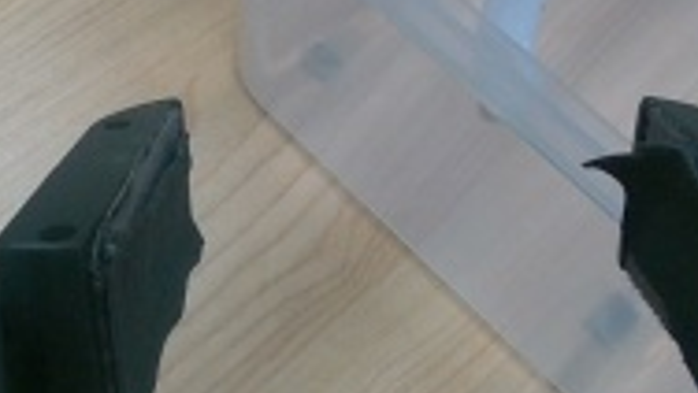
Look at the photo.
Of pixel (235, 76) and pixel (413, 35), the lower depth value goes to pixel (413, 35).
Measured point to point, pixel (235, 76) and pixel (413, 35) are 4.3 inches apart.
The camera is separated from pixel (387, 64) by 9.5 inches.
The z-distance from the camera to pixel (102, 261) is 3.0 inches.
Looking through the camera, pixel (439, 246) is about 9.4 inches away.
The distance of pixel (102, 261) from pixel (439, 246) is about 6.7 inches.
